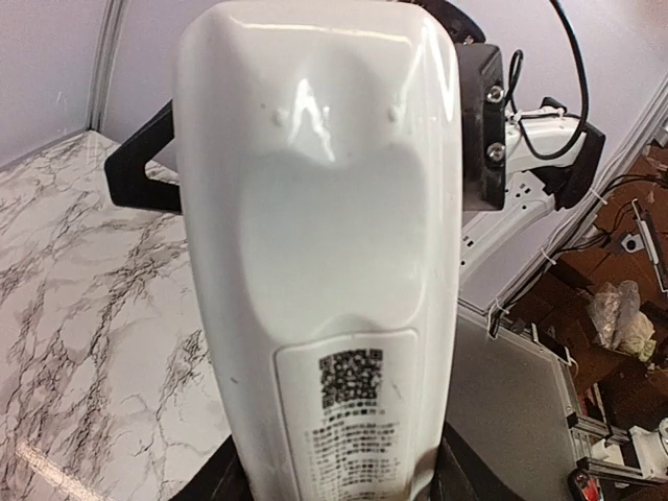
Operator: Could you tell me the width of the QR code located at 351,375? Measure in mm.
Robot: 10 millimeters.
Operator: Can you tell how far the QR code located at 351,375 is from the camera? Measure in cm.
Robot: 5.7 centimeters.
